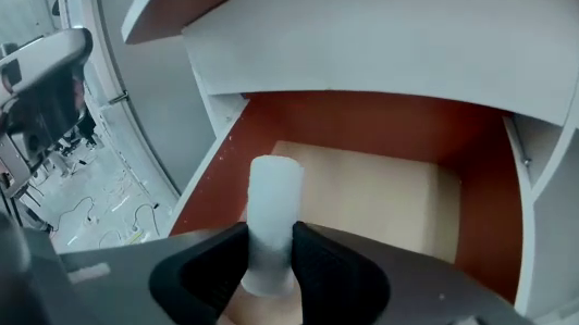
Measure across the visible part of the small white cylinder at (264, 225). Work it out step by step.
Real span ≈ 3.0 cm
Edge pixels: (245, 223), (292, 228)
Apparent span = sqrt((292 - 245)^2 + (228 - 223)^2) = 47 px
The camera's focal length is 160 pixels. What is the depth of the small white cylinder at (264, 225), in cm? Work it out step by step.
Distance from the camera = focal length * real span / apparent span = 160 * 3.0 / 47 = 10.2 cm
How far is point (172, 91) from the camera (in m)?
0.454
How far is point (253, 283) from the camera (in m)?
0.097
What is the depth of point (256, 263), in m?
0.096
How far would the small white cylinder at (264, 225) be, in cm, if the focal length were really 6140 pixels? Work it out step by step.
Distance from the camera = focal length * real span / apparent span = 6140 * 3.0 / 47 = 391.9 cm
